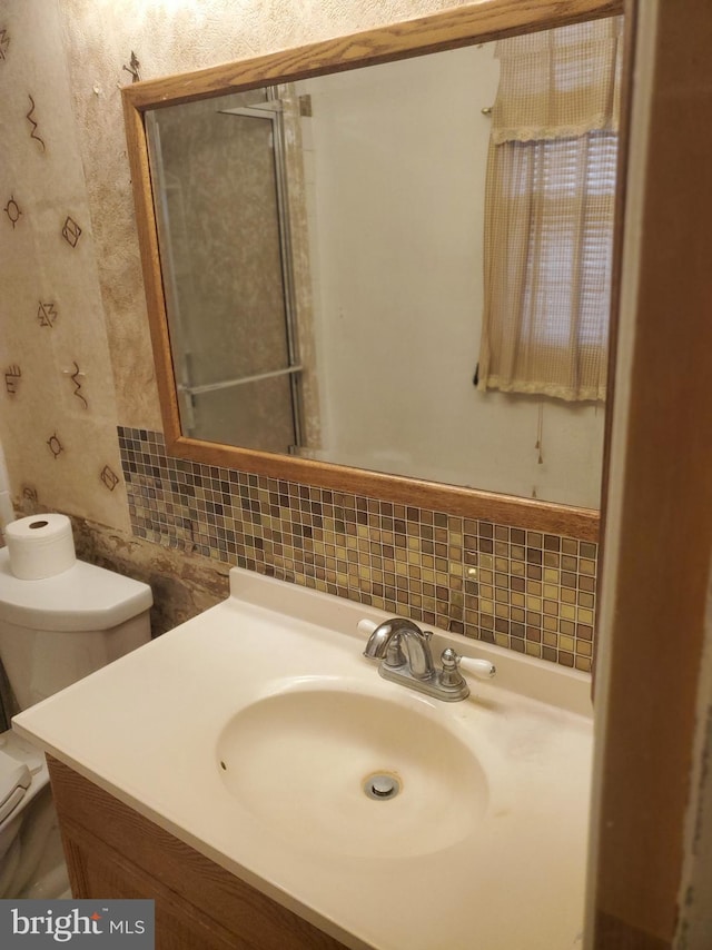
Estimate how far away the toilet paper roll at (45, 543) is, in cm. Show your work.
Edge pixels: (5, 547), (74, 547)
Actual span ≈ 14.8 cm
Apparent span = 74 − 5 = 69 px
Focal length ≈ 710 px
Depth = focal length × actual span / apparent span = 710 × 14.8 / 69 = 152.3 cm
